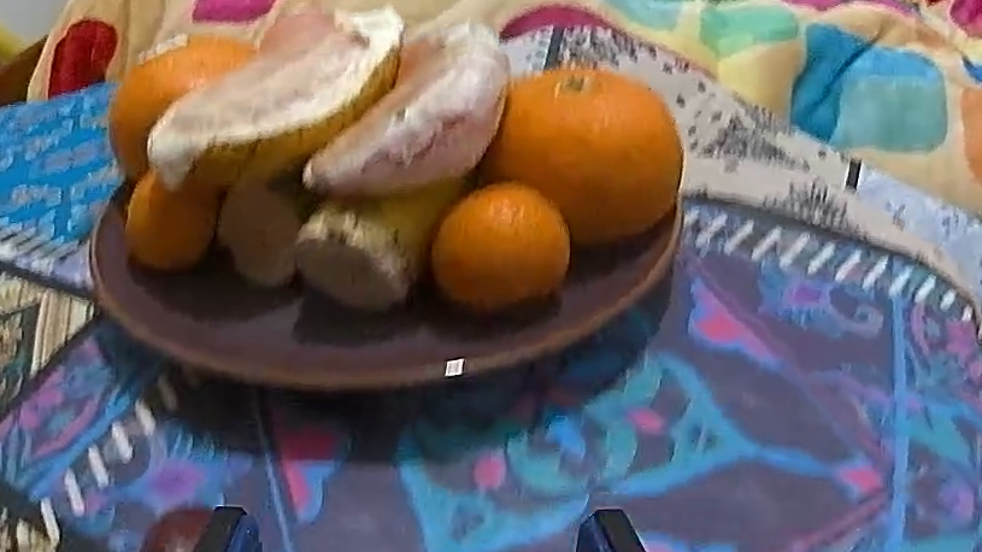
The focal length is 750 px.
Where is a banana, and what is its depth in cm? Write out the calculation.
Location: (364, 253)
Edges: (377, 199), (398, 304)
Size in the image = sqrt((398 - 377)**2 + (304 - 199)**2) = 107 px
Physical size ~ 2.9 cm
Distance = focal length * physical size / size in the image = 750 * 2.9 / 107 = 20.3 cm
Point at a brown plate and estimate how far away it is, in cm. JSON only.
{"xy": [204, 318], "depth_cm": 21.0}
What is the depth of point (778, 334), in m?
0.205
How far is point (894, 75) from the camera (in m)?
0.427
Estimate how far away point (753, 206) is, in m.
0.243
